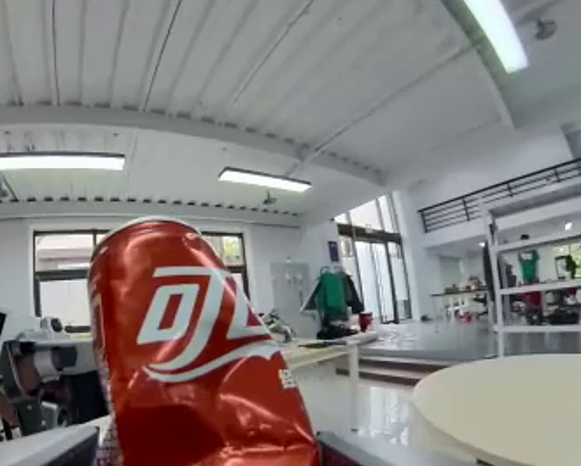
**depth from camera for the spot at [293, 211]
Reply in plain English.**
16.7 feet or so.

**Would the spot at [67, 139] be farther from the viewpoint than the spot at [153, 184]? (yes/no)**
No

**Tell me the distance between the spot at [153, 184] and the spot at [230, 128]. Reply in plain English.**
4.5 feet or so.

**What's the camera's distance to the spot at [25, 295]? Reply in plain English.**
Depth: 7.2 feet.

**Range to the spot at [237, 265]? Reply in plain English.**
Maybe 14.6 feet.

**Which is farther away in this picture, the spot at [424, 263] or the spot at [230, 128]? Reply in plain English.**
The spot at [424, 263] is more distant.

